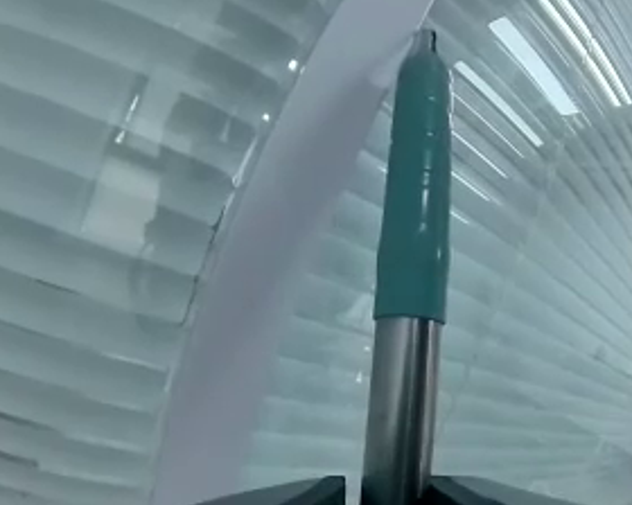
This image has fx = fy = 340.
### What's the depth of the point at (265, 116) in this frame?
roughly 0.139 meters

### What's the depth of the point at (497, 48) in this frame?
roughly 0.171 meters

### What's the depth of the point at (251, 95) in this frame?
roughly 0.139 meters

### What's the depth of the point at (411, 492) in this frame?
roughly 0.084 meters

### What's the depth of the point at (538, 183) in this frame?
roughly 0.198 meters

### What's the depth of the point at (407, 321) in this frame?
roughly 0.097 meters

